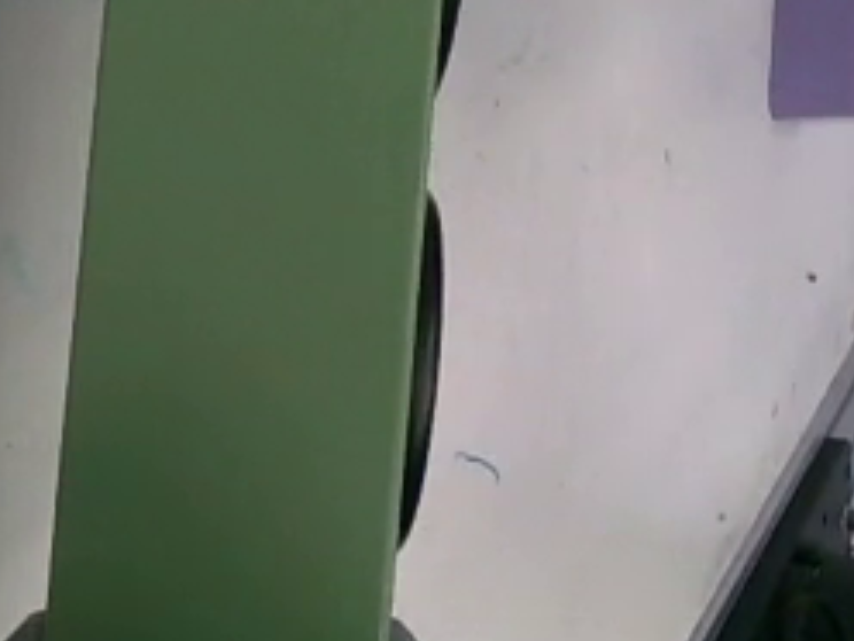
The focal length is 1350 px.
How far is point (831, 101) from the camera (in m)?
0.46
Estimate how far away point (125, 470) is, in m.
0.11
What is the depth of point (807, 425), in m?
0.56
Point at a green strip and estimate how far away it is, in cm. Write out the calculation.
Location: (232, 432)
Opposite edges: (87, 214), (420, 242)
Size in pixels = √((420 − 87)² + (242 − 214)²) = 334 px
Real size ≈ 2.8 cm
Depth = focal length × real size ÷ size in pixels = 1350 × 2.8 ÷ 334 = 11.3 cm
